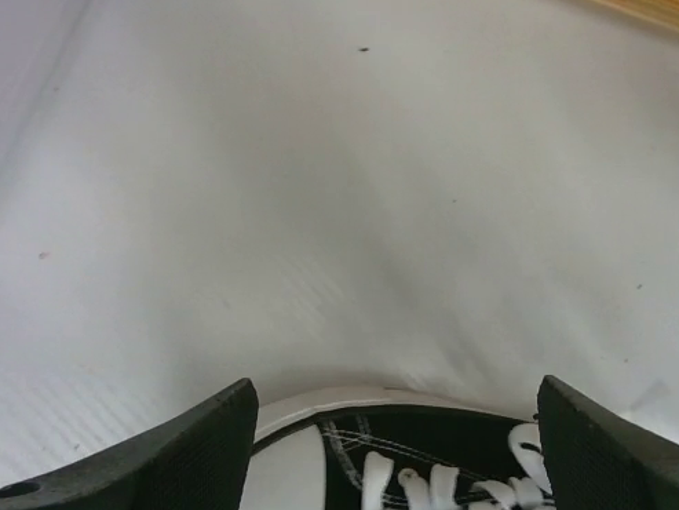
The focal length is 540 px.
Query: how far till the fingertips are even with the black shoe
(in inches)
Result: 0.3 inches
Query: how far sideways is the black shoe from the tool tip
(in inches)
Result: left by 0.3 inches
